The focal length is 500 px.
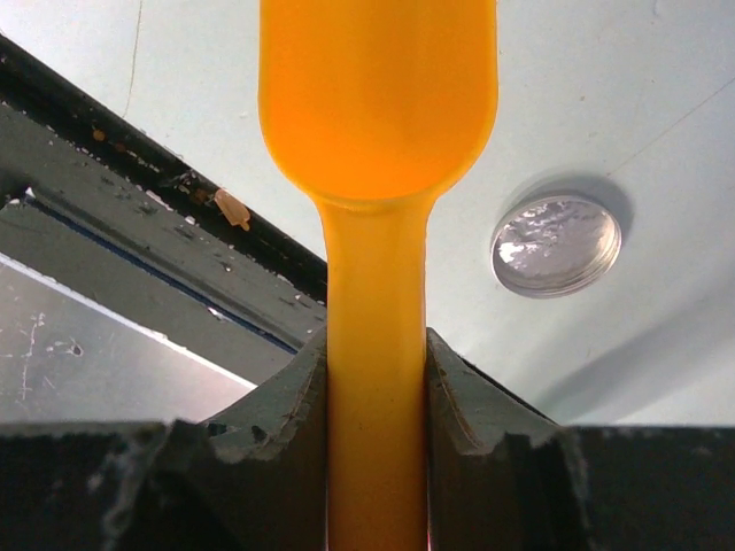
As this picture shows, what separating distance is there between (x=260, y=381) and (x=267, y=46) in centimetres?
37.4

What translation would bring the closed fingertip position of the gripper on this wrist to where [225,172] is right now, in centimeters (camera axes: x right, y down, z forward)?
(-9.2, -8.3, 16.3)

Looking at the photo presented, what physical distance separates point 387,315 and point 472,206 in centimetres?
23.2

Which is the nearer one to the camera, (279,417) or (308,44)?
(279,417)

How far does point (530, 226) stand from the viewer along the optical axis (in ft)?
1.085

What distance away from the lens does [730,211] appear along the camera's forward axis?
321 mm

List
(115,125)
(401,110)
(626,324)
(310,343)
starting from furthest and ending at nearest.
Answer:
(626,324) → (115,125) → (310,343) → (401,110)

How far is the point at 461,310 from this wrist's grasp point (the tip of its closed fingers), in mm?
249

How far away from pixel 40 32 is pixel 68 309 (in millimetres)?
211

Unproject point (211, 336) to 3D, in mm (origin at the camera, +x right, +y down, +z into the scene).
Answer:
(-127, 50, 408)

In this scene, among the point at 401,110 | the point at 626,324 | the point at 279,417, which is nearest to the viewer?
the point at 279,417

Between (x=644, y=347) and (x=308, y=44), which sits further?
(x=644, y=347)

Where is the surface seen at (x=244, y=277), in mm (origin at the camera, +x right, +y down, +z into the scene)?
(-91, 1, 367)

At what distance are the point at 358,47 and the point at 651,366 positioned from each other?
0.433 m

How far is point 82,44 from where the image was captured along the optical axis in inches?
10.37

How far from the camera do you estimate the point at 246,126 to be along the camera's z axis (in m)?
0.292

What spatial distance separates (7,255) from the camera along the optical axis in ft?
1.168

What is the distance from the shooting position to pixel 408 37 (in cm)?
10.1

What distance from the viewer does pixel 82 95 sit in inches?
11.59

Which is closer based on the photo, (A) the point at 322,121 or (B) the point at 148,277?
(A) the point at 322,121

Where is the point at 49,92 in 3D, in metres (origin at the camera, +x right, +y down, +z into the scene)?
(-0.188, -0.109, 0.295)

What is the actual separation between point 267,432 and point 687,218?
347 mm

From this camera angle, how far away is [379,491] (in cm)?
10.8

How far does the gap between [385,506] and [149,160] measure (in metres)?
0.291

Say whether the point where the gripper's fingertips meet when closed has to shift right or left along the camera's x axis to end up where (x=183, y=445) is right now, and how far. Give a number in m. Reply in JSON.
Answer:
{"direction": "left", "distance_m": 0.018}

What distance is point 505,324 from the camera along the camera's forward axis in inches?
15.65

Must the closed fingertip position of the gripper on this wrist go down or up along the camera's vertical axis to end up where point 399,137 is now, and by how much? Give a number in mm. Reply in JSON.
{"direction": "up", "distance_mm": 47}
